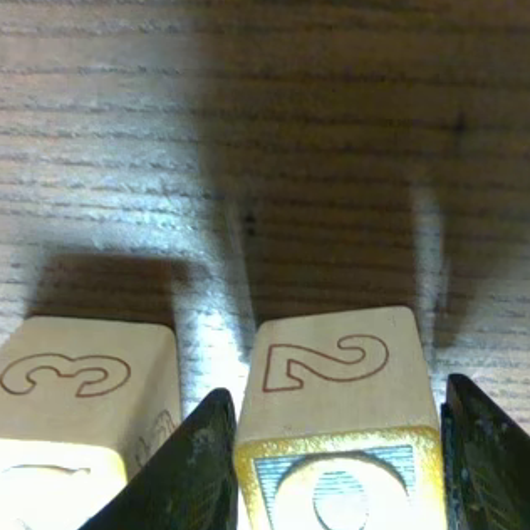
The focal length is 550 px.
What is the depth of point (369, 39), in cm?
8.2
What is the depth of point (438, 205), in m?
0.093
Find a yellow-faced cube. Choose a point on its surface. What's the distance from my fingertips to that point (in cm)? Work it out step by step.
Where the fingertips would meet: pixel (325, 430), depth ≈ 9.5 cm
Yellow-faced cube: pixel (337, 436), depth ≈ 7.6 cm
Ahead = object depth - fingertip depth = 7.6 - 9.5 = -1.9 cm
Right of the fingertips ≈ 0.2 cm
Down from the fingertips ≈ -0.6 cm
Distance = √(ahead² + right² + down²) = √((-1.9)² + 0.2² + (-0.6)²) = 2.0 cm
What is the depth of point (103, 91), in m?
0.086
